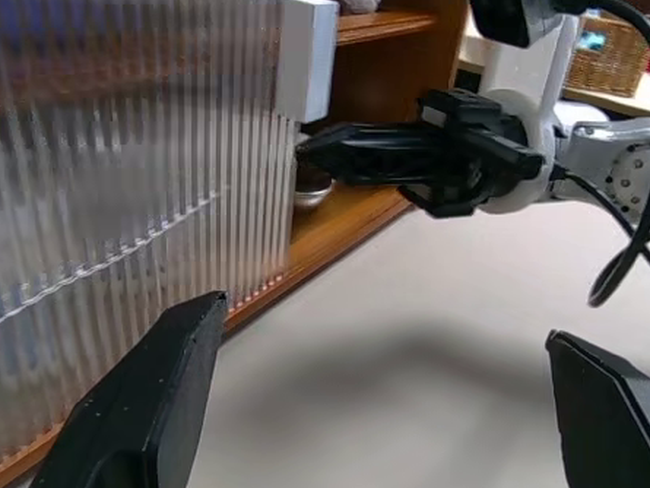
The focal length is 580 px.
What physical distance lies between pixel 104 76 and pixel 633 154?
270 mm

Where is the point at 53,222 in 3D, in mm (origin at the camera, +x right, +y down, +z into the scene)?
(-100, -8, 218)

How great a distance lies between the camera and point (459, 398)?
32.0cm

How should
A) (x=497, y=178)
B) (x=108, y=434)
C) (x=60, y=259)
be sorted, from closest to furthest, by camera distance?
(x=108, y=434), (x=60, y=259), (x=497, y=178)

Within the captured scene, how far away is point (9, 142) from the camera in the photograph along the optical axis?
0.633 ft

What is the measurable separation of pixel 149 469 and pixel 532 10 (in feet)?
0.798

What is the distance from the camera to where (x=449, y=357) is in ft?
1.151

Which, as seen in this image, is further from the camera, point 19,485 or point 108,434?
point 19,485

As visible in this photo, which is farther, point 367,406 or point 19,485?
point 367,406

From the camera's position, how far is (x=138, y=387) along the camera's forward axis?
76 mm

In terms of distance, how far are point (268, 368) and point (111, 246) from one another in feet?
0.407

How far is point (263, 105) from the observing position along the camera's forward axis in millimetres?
292

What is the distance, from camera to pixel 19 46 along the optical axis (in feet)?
0.607

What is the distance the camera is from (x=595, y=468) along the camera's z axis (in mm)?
86

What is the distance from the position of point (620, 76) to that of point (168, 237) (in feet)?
3.369

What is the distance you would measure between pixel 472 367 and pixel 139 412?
30.0 cm

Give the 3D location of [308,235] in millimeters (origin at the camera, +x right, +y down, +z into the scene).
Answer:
(-11, -5, 421)

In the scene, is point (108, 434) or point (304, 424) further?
point (304, 424)

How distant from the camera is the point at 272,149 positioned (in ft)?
1.027

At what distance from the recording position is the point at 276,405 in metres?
0.304

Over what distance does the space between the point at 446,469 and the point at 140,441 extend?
0.239m

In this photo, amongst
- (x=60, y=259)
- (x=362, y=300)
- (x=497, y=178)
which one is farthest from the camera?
(x=362, y=300)

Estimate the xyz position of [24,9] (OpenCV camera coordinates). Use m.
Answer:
(-0.090, -0.071, 0.182)
